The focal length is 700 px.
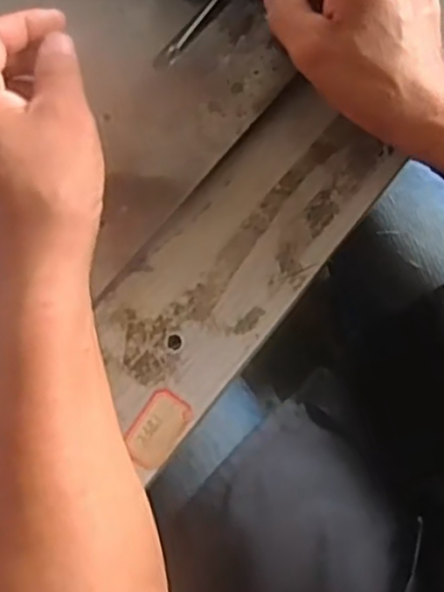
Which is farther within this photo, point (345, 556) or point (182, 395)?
point (345, 556)

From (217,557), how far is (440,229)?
0.272 metres

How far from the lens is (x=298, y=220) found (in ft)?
1.306

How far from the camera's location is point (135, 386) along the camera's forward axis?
0.393 m

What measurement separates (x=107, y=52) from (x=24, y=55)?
0.054 metres

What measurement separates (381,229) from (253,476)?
19.8 centimetres

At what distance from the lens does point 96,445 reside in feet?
1.141

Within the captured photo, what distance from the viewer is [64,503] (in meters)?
0.330

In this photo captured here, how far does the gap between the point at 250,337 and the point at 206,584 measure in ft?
0.575

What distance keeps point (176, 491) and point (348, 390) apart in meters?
0.147

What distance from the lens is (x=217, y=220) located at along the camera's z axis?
15.85 inches

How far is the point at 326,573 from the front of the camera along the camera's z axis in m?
0.478

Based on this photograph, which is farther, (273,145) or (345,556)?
(345,556)

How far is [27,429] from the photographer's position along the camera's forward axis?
33.4 centimetres

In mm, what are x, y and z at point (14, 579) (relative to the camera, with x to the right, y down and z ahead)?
(-83, 113, 325)

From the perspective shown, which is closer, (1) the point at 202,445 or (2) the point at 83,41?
(2) the point at 83,41

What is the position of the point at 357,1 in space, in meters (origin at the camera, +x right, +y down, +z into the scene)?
(0.067, -0.147, 0.328)

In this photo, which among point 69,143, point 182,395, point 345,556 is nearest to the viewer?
point 69,143

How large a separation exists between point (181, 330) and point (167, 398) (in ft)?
0.116

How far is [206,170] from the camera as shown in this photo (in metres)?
0.398

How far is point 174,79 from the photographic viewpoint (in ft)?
1.329

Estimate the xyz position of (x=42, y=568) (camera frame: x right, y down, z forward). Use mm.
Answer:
(-72, 110, 324)

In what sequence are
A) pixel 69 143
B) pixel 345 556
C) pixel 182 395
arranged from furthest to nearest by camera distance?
pixel 345 556 > pixel 182 395 > pixel 69 143
